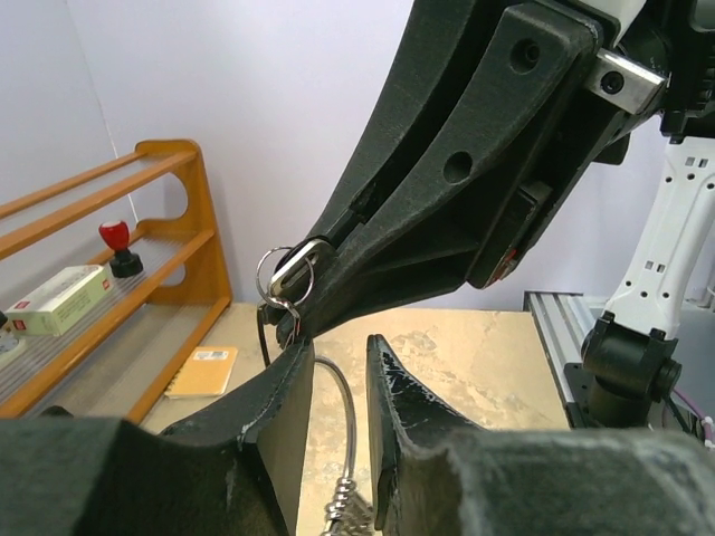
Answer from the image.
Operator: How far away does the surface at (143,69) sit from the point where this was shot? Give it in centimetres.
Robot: Looks like 70.1 cm.
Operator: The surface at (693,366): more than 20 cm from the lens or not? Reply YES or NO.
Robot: YES
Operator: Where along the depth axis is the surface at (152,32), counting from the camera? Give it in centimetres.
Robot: The camera is 67.1 cm from the surface at (152,32).
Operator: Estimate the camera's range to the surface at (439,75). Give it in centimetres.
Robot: Somewhere near 12.6 cm.
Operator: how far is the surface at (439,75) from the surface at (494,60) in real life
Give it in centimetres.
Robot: Around 1.7 cm.
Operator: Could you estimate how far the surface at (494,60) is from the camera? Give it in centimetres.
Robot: Roughly 11.4 cm from the viewpoint.
